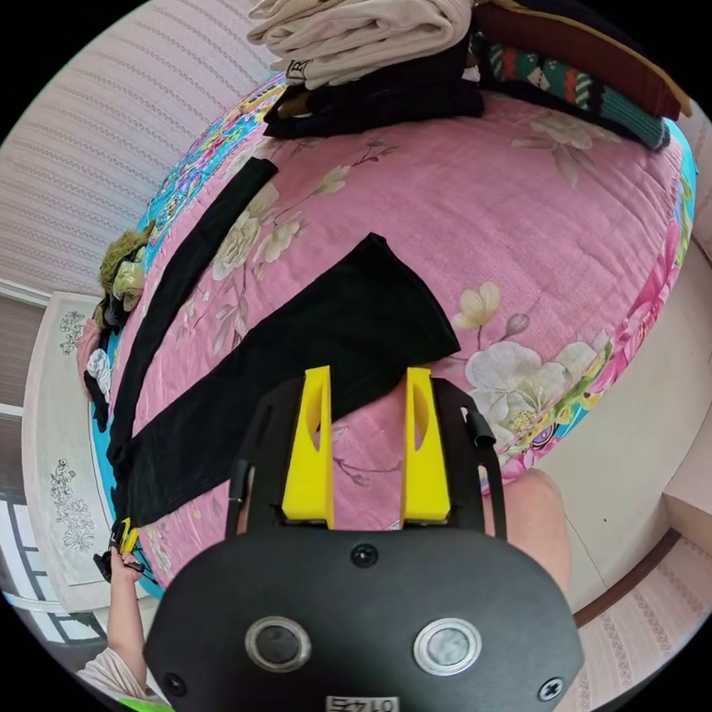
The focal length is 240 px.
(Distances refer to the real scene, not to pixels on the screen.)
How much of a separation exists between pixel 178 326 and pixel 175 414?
0.656 ft

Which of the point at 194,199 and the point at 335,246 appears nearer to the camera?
the point at 335,246

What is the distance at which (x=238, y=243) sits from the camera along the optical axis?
1.256 ft

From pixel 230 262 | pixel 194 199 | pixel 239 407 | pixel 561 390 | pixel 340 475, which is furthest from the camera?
pixel 194 199

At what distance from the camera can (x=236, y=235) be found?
0.40 meters

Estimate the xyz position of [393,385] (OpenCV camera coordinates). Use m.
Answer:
(0.034, 0.026, 0.208)

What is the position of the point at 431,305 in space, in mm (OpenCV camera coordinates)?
(66, -44, 199)

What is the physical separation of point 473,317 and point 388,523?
0.667 ft

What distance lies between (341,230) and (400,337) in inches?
6.16

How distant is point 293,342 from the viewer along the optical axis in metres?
0.26

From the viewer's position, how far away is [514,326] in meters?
0.17

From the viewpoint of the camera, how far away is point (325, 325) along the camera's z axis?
24.5 centimetres

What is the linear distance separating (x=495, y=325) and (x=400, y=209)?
163mm

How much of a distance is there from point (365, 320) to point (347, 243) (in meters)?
0.10

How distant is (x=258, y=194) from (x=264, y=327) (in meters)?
0.31

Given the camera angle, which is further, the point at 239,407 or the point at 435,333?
the point at 239,407

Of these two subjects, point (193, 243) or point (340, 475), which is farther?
point (193, 243)

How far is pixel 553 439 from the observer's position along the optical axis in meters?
0.21

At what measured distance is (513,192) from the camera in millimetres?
184

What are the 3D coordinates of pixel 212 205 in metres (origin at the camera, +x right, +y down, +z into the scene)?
(-0.333, -0.352, 0.434)

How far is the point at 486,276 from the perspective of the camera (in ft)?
0.61

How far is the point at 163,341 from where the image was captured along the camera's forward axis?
18.33 inches

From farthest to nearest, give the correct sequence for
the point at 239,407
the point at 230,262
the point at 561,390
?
the point at 230,262
the point at 239,407
the point at 561,390
